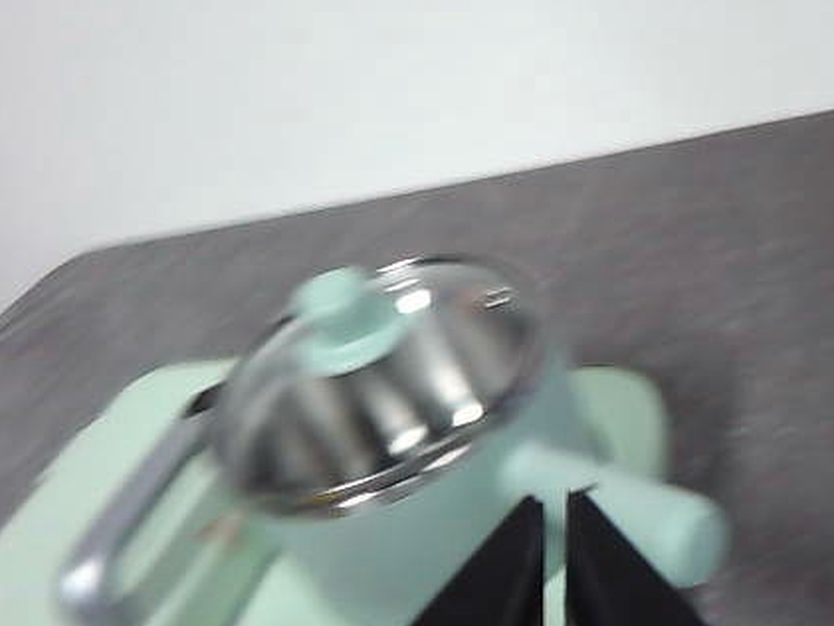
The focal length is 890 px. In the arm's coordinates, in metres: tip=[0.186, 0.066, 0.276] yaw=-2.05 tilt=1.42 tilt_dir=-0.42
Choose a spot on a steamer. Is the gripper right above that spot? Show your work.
Steamer: at (426, 531)
Where the gripper would land: below the picture
Error right in the picture ≈ -0.098 m
Error up in the picture ≈ 0.158 m
Picture right, in the arm's axes = (cos(yaw), sin(yaw)) = (cos(-2.05), sin(-2.05)) = (-0.461, -0.887)
Picture up, in the arm's axes = (-sin(yaw), cos(yaw)) = (0.887, -0.461)
Move = error right · picture right + error up · picture up = -0.098 · (-0.461, -0.887) + 0.158 · (0.887, -0.461) = (0.185, 0.014) m
Target = tip + move = (0.186, 0.066) + (0.185, 0.014) = (0.371, 0.080) m
Distance to move = √(0.185² + 0.014²) = 0.186 m
Lined up (within 0.02 m)? 0.186 ≥ 0.02, so no
